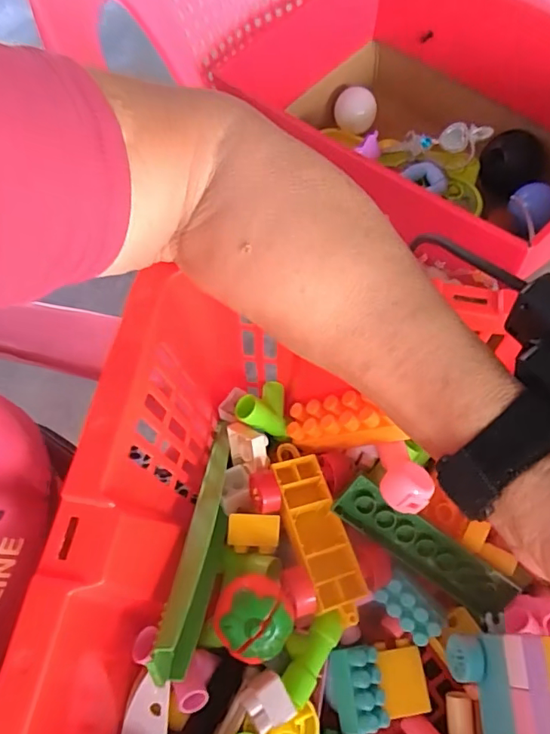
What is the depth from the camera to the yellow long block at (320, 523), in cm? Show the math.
Opposite edges: (283, 443), (355, 625)
Actual span across the line of sight: about 12.4 cm
Span in pixels = sqrt((355 - 283)^2 + (625 - 443)^2) = 196 px
Focal length: about 500 px
Distance = focal length * actual span / span in pixels = 500 * 12.4 / 196 = 31.6 cm
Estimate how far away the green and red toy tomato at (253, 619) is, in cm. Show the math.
Opposite edges: (252, 573), (252, 665)
Actual span across the line of sight: about 5.2 cm
Span in pixels = 665 - 573 = 92 px
Distance = focal length * actual span / span in pixels = 500 * 5.2 / 92 = 28.3 cm
